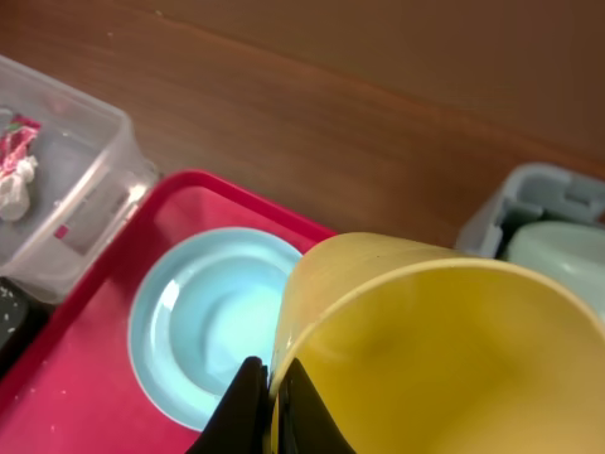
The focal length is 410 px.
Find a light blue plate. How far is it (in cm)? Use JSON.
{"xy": [206, 307], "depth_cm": 39.7}
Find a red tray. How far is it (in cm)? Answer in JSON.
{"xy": [68, 405], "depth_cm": 37.2}
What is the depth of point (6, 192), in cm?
44.7
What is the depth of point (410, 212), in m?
0.424
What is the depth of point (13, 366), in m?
0.380
